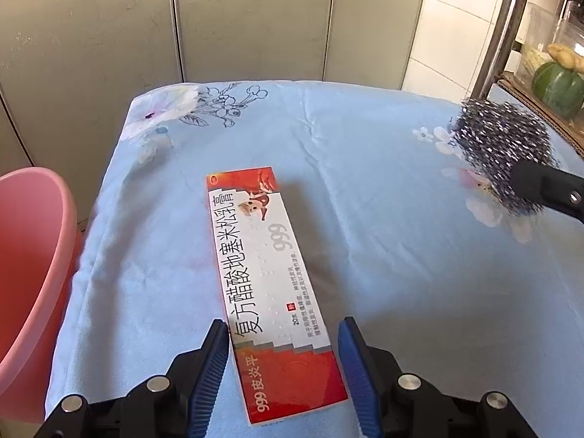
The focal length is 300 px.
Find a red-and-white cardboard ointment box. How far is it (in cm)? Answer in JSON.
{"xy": [289, 372], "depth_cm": 11.4}
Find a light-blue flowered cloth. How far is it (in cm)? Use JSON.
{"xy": [480, 299], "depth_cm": 16.4}
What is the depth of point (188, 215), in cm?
18.7
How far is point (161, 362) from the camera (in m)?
0.13
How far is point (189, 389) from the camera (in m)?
0.08
